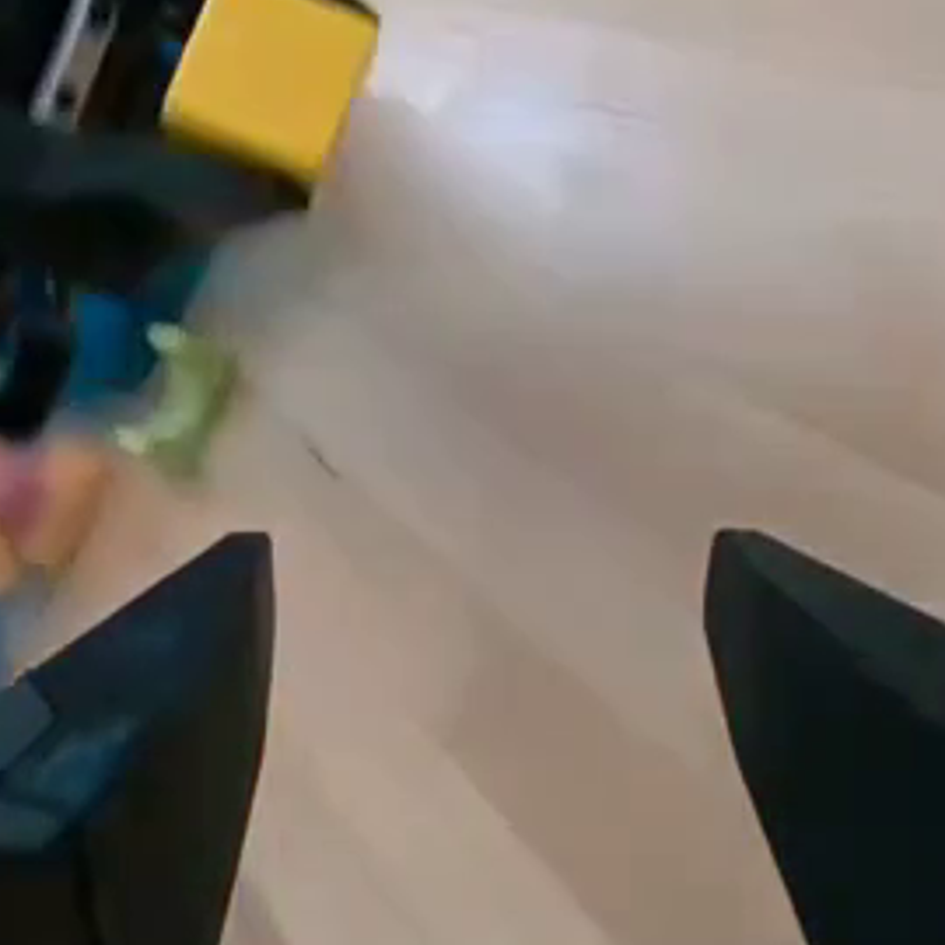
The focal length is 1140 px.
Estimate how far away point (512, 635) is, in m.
0.354
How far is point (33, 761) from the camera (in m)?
0.062
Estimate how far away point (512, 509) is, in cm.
37.0
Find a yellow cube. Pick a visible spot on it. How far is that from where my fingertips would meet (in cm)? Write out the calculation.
Where the fingertips would meet: pixel (512, 586), depth ≈ 10.9 cm
Yellow cube: pixel (278, 57), depth ≈ 20.0 cm
Ahead = object depth − fingertip depth = 20.0 − 10.9 = 9.1 cm
Right of the fingertips ≈ -3.2 cm
Down from the fingertips ≈ -7.7 cm
Straight-line distance = √(ahead² + right² + down²) = √(9.1² + (-3.2)² + (-7.7)²) = 12.3 cm
